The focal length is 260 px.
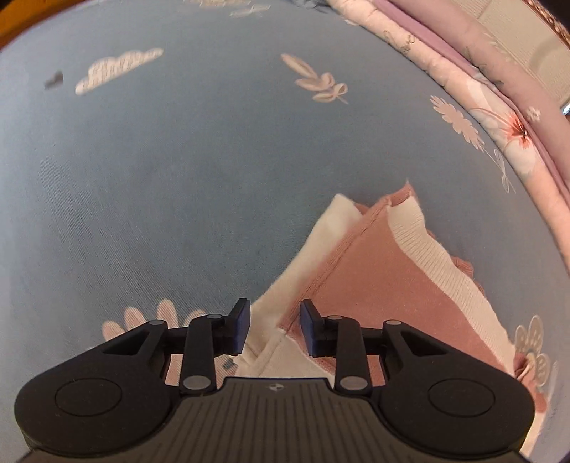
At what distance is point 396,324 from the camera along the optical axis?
3.45 inches

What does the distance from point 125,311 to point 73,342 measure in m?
0.053

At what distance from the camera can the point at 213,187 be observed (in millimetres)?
218

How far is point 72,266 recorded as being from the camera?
0.549ft

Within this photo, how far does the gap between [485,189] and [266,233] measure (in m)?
0.375

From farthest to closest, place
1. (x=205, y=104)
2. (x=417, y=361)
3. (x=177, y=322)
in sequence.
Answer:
(x=205, y=104), (x=177, y=322), (x=417, y=361)

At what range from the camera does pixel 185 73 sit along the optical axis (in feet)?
0.882

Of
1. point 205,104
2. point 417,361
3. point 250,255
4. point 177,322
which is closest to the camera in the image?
point 417,361

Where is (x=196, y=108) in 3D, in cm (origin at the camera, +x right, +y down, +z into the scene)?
(-8.3, -14.6, 24.9)

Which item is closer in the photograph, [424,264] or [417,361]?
[417,361]

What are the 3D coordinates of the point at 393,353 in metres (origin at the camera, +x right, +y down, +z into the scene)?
(0.037, 0.034, 0.073)

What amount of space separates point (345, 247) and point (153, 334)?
5.90 inches

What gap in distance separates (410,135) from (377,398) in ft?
1.188

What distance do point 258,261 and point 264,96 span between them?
0.200m

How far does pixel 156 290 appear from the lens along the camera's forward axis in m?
0.179

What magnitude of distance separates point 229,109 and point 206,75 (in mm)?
75

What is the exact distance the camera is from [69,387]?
0.044 metres

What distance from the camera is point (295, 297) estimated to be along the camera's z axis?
17.6 centimetres

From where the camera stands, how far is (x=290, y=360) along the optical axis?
0.157 m

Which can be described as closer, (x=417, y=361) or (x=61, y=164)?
(x=417, y=361)

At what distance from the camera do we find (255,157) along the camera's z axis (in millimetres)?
239

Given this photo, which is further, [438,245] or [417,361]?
[438,245]

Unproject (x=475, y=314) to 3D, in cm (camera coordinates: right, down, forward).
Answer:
(19.8, 6.8, 20.0)
